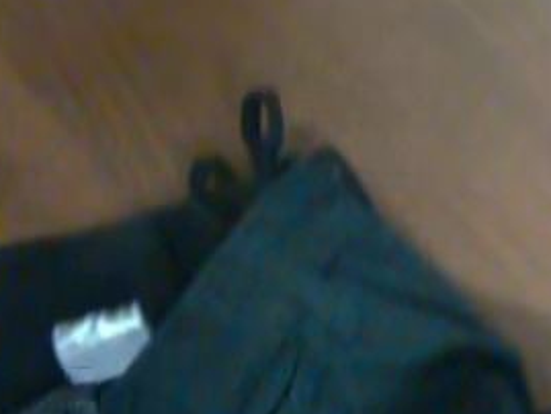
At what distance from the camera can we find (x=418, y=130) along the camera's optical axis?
403mm

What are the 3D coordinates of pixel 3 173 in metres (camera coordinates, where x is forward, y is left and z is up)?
(0.338, 0.121, 0.016)

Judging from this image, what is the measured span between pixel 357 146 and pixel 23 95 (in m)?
0.171

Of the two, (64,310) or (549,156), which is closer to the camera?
(64,310)

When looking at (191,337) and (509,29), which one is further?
(509,29)

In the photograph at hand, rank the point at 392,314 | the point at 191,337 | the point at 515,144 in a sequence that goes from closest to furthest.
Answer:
the point at 191,337 < the point at 392,314 < the point at 515,144

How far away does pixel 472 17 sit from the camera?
0.468 m

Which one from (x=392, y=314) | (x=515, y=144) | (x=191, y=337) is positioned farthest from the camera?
(x=515, y=144)

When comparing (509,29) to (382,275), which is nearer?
(382,275)

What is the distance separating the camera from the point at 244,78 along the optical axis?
394 millimetres

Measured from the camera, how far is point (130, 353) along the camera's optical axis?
0.298m

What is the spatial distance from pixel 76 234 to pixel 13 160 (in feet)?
0.157

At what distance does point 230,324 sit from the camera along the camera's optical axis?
298mm

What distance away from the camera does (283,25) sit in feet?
1.380

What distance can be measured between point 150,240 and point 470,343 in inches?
6.37

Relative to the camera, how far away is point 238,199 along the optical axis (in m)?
0.354

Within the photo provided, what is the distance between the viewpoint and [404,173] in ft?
1.261

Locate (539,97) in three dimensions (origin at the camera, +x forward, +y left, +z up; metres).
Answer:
(0.442, -0.185, 0.077)

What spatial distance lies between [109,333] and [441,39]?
0.941 feet

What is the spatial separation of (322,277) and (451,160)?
0.425 feet

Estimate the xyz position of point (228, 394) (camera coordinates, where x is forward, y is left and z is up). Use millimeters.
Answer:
(286, 18, -76)

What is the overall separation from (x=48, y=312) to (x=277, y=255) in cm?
9.7

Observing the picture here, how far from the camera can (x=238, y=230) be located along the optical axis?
31.5cm
